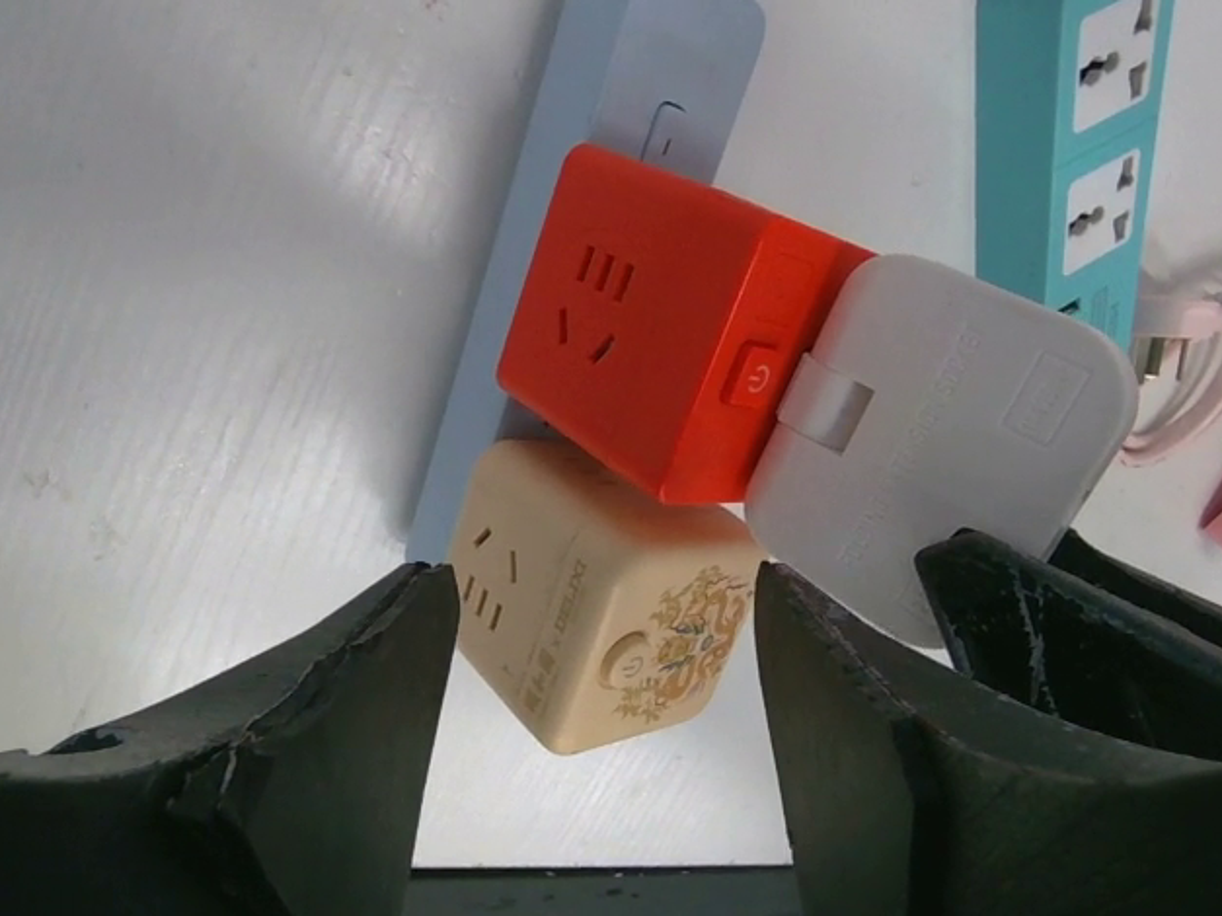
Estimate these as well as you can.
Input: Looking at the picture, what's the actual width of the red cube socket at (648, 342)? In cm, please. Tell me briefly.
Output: I'd estimate 6.3 centimetres.
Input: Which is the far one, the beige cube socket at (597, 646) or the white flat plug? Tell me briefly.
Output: The beige cube socket is the farther one.
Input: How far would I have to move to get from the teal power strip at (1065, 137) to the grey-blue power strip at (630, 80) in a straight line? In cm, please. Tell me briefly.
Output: Around 15.6 centimetres.
